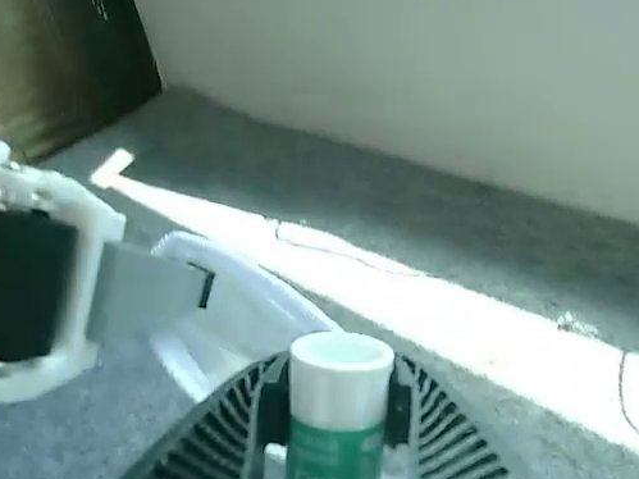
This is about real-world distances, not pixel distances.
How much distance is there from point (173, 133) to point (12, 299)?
60.3 cm

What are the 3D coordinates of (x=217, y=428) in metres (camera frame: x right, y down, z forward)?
(-0.018, 0.033, 0.101)

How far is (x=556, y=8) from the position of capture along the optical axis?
0.422 metres

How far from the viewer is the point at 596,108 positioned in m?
0.443

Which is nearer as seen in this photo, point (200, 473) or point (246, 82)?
point (200, 473)

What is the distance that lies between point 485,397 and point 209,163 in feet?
1.327

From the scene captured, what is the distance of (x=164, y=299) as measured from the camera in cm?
16.8

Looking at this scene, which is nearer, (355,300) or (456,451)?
(456,451)

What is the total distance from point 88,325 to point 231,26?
582mm

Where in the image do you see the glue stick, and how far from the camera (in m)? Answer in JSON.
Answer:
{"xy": [336, 477], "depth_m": 0.111}

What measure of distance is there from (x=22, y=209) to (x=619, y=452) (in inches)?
13.29

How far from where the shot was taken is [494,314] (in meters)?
0.421

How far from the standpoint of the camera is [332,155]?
621 mm

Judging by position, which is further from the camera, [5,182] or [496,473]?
[5,182]

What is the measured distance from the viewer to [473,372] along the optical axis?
0.386 metres

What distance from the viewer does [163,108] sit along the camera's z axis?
76.3 centimetres

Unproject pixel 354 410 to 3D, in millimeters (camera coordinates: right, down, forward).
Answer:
(7, 33, 110)

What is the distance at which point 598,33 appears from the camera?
0.412 m
